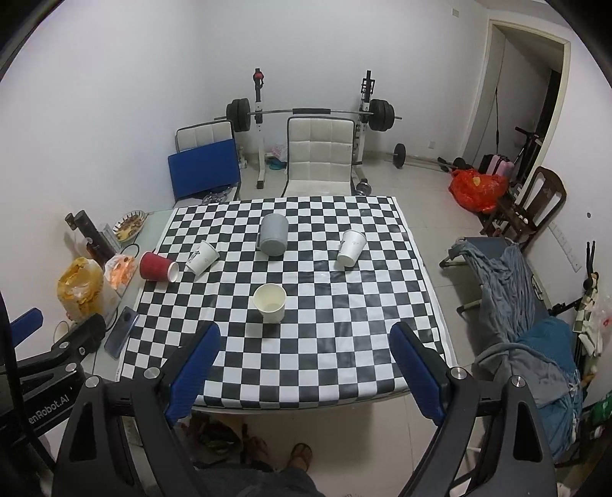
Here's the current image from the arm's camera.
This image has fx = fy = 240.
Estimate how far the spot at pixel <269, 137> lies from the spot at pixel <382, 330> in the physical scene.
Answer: approximately 2.33 metres
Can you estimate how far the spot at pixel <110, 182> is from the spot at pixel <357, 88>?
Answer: approximately 2.27 metres
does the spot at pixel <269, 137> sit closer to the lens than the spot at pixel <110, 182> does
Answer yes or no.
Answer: no
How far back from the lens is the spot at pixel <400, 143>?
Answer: approximately 2.38 metres
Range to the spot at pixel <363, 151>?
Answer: approximately 2.52 metres
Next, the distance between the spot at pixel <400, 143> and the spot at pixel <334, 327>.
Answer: approximately 2.59 metres
